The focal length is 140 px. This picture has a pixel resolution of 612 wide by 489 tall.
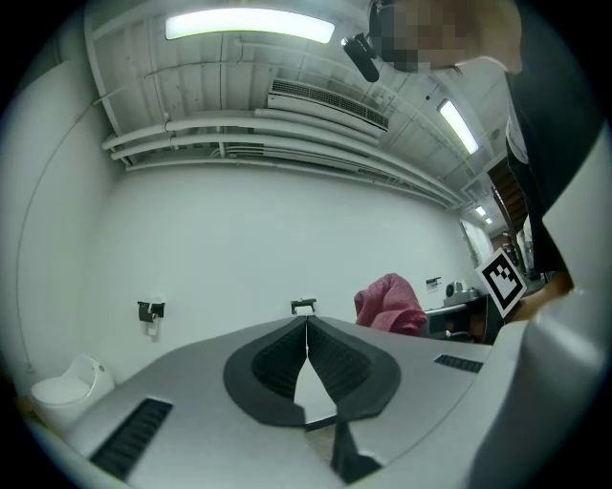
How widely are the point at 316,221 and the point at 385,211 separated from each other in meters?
1.096

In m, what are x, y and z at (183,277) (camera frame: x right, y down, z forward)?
(-0.911, 0.241, 0.885)

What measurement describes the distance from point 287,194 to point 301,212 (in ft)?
0.849

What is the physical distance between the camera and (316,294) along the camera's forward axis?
3.668ft

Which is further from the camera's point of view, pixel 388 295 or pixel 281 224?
pixel 281 224

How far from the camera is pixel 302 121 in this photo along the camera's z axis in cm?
114.1

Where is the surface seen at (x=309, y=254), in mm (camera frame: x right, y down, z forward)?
(40, 79, 1240)

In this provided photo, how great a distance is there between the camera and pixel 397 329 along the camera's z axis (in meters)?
0.108

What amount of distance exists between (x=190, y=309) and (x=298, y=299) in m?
0.802

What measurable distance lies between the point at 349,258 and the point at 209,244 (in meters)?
1.225

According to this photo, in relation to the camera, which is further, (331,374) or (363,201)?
(363,201)

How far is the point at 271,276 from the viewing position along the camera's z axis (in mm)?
1079

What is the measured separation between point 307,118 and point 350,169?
88.8 centimetres

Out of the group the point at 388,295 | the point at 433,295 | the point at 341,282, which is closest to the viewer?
the point at 388,295

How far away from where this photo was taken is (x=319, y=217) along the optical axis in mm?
1432

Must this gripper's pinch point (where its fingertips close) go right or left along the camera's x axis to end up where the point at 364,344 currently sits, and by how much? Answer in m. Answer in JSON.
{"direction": "right", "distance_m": 0.025}

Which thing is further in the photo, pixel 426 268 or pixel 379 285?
pixel 426 268

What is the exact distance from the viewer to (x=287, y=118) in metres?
1.098

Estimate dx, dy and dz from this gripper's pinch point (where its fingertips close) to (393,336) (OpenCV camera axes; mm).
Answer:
(45, 1, -40)

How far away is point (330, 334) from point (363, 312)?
83 mm

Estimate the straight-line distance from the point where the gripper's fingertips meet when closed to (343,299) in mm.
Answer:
1170

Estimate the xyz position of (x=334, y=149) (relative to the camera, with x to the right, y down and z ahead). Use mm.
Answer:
(322, -1051, 1395)

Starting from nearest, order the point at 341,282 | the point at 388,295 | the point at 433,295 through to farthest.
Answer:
the point at 388,295
the point at 341,282
the point at 433,295

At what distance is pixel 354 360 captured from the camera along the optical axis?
6.2 centimetres

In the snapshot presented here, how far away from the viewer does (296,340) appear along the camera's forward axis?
0.319 ft

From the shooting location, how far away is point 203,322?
2.674 feet

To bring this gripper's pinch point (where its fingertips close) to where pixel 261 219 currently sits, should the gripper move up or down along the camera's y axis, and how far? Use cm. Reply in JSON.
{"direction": "up", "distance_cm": 28.8}
